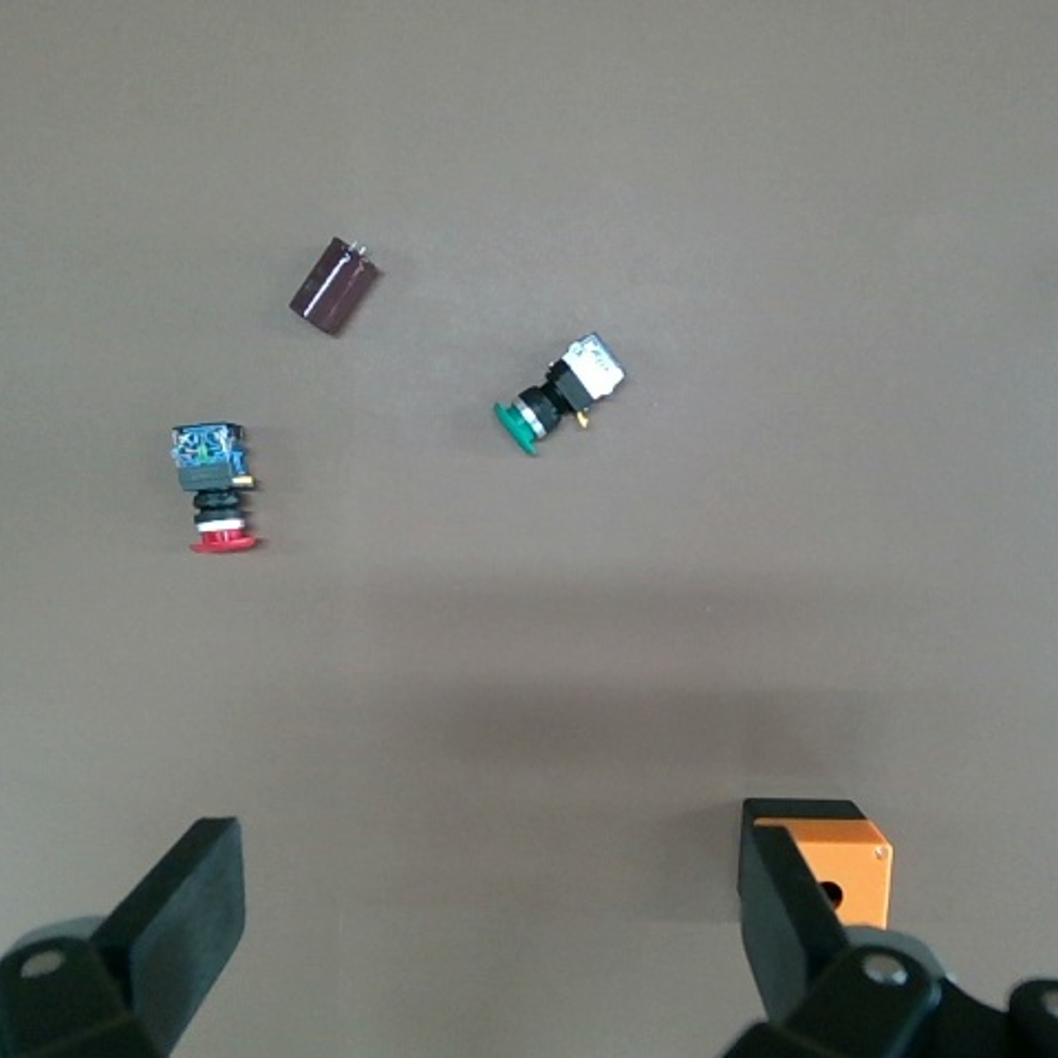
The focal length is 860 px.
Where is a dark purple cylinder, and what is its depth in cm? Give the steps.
Pixel: (342, 274)
Edge pixels: (311, 321), (362, 246)
Span in pixels = sqrt((362 - 311)^2 + (321 - 246)^2) = 91 px
Actual span: about 5.4 cm
Depth = focal length * actual span / span in pixels = 860 * 5.4 / 91 = 51.0 cm
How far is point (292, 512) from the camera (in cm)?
54.9
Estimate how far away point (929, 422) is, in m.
0.543
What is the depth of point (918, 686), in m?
0.564
